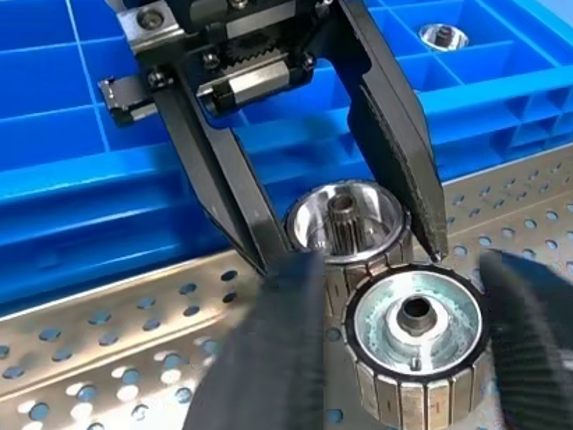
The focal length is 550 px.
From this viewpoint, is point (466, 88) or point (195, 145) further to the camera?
point (466, 88)

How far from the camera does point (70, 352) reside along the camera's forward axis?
0.617 feet

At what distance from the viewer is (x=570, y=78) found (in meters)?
0.244

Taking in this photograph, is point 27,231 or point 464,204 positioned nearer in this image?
point 27,231

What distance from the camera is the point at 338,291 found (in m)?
0.139

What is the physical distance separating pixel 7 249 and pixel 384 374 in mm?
144

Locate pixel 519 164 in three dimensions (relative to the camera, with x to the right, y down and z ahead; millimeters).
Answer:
(102, -22, 230)

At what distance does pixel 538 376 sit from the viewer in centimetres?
6.8

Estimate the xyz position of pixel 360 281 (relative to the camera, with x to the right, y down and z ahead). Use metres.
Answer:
(0.018, 0.016, 0.134)

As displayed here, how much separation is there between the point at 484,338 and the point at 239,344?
0.064 meters

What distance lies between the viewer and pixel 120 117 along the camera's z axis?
0.520 ft

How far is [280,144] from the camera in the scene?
19.9cm

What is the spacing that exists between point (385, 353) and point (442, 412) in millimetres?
17

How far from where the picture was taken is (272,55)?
0.166 meters

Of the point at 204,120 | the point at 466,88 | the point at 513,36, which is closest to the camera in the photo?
the point at 204,120

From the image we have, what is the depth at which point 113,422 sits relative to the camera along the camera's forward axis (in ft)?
0.609

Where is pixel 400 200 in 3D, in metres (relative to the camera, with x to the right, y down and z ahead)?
(0.033, -0.004, 0.153)

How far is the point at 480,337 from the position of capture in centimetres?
11.5

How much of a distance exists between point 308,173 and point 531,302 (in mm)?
145

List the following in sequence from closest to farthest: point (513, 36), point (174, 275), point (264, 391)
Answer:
point (264, 391)
point (174, 275)
point (513, 36)

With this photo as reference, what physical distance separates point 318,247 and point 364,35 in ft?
0.200

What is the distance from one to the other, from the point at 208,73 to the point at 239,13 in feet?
0.085

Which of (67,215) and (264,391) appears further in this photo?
(67,215)
